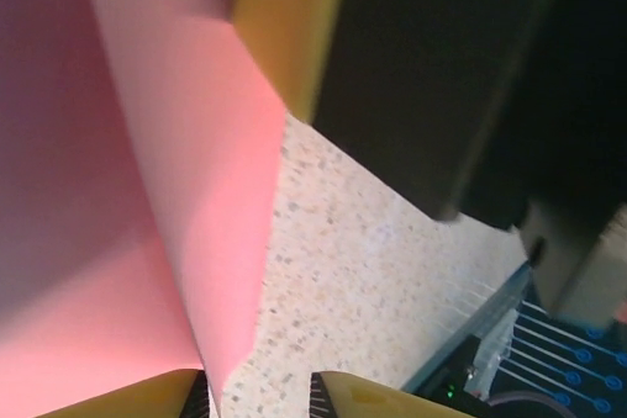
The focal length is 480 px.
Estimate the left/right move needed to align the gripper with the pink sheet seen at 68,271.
0.041 m left.
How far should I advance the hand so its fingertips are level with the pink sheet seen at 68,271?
About 0.018 m.
